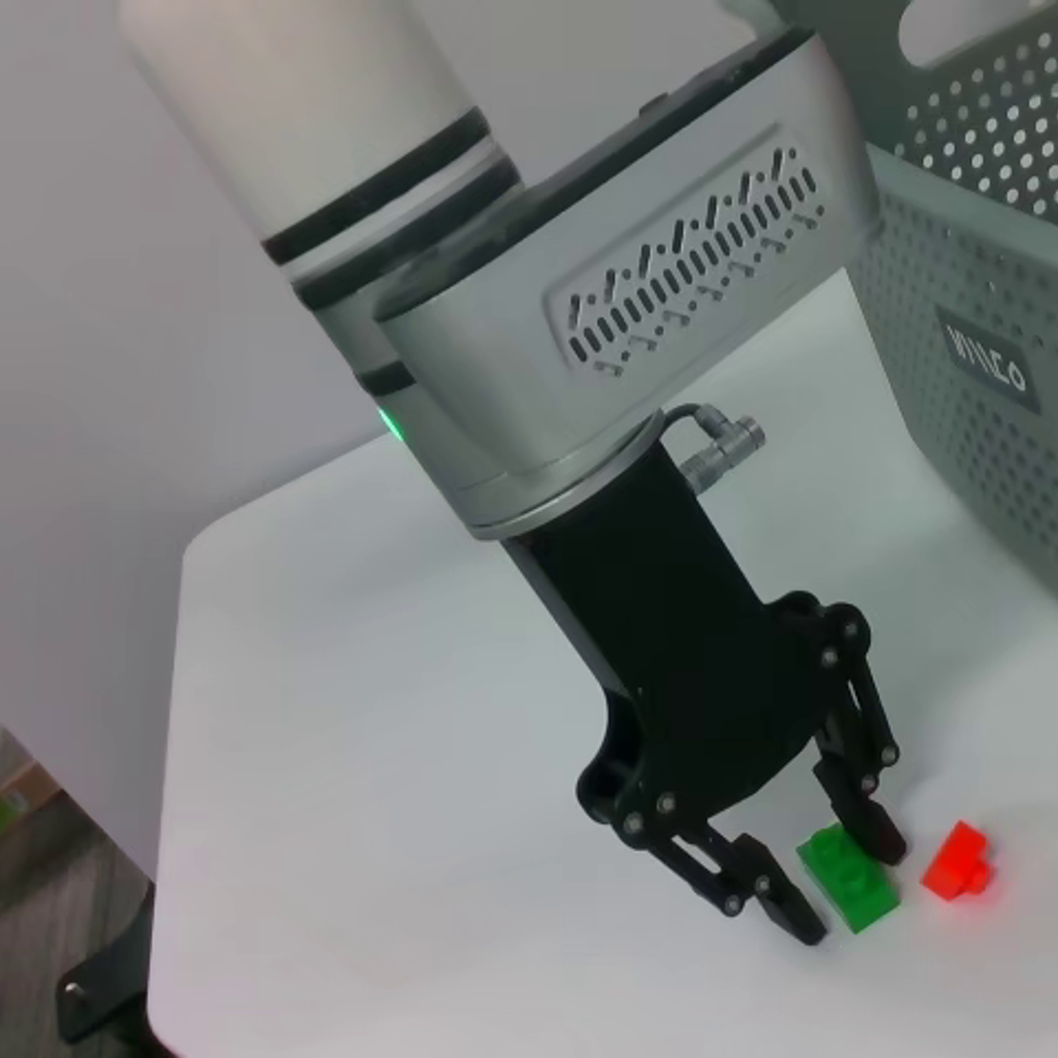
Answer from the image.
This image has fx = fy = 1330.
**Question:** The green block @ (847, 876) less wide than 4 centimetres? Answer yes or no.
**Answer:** yes

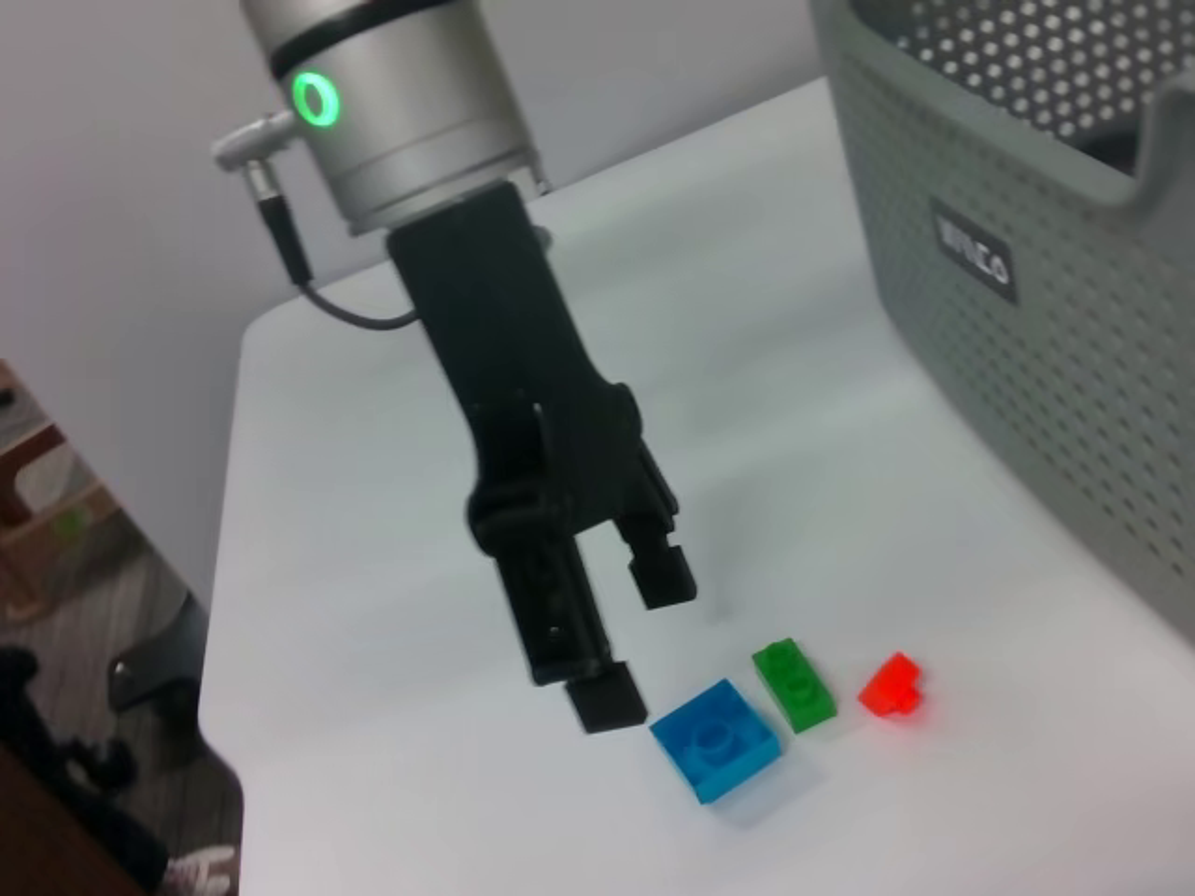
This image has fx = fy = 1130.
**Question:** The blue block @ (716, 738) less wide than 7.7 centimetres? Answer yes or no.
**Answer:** yes

